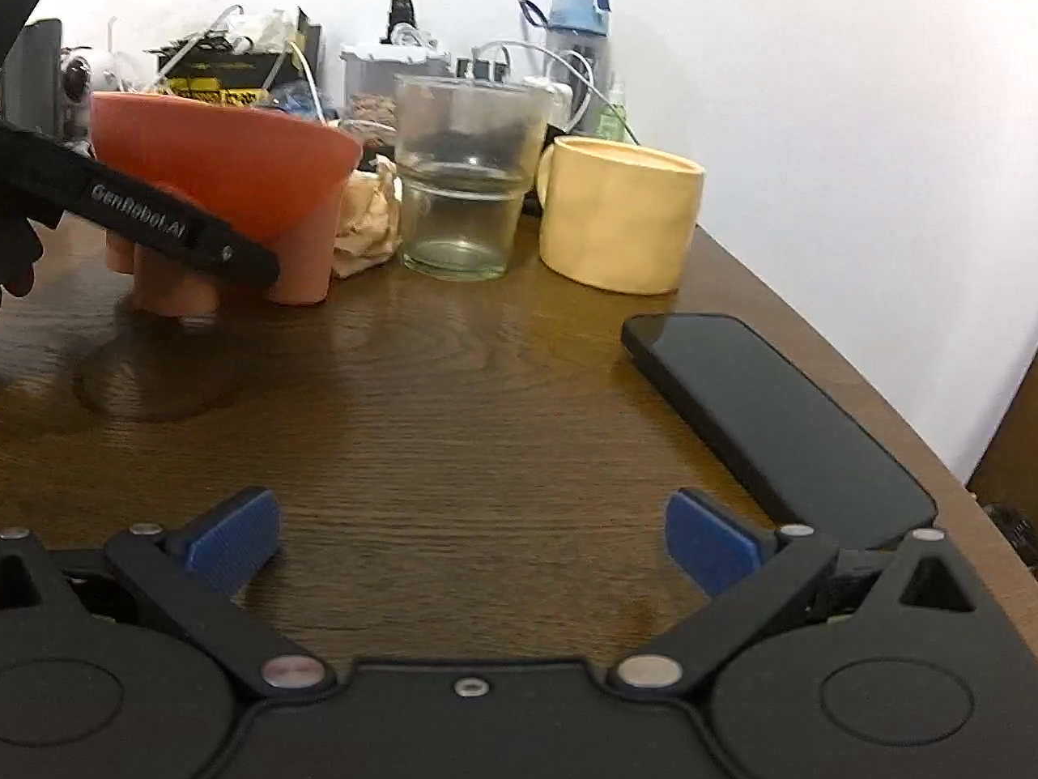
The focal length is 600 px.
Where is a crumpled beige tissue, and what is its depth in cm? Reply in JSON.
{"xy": [369, 218], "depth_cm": 31.7}
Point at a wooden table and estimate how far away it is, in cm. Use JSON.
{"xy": [430, 424], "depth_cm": 21.6}
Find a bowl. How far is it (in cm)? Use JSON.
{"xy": [219, 157], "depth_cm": 20.0}
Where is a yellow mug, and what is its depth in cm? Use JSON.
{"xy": [620, 214], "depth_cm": 32.7}
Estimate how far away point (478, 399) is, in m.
0.234
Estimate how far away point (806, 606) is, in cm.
7.2
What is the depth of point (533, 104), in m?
0.295
